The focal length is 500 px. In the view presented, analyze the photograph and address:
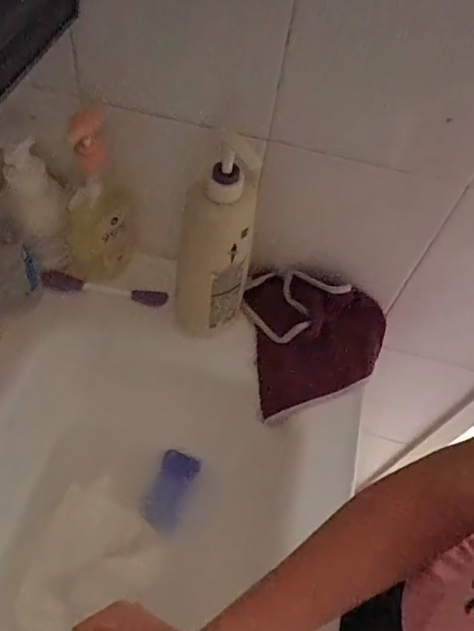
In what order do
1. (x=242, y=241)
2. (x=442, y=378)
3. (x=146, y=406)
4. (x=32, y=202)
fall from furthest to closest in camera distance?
(x=442, y=378) → (x=146, y=406) → (x=32, y=202) → (x=242, y=241)

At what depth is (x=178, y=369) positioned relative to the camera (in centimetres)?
61.8

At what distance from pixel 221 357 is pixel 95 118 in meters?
0.311

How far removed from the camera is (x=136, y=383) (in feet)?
2.017

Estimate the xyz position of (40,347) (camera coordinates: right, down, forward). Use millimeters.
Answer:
(-234, 38, 583)

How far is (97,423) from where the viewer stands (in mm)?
606

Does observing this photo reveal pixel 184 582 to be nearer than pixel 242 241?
No

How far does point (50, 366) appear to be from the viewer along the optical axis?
589 millimetres

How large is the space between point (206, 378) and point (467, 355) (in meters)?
0.368

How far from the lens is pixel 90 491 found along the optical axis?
23.35 inches

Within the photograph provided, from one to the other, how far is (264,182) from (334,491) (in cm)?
37.8

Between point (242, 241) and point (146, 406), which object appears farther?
point (146, 406)

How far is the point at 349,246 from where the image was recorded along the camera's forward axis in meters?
0.617

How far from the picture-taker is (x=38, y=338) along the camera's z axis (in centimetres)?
58.1

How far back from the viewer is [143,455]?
618mm

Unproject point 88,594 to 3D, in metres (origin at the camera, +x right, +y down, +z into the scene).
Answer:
(-0.164, 0.306, 0.555)

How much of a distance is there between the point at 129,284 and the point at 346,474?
0.415 m

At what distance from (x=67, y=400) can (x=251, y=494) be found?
0.252 m

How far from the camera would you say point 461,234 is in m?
0.542

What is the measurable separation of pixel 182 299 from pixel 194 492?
0.239 meters

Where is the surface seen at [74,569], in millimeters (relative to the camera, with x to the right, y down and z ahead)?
(-181, 282, 560)

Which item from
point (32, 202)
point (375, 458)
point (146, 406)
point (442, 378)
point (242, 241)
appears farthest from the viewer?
point (375, 458)
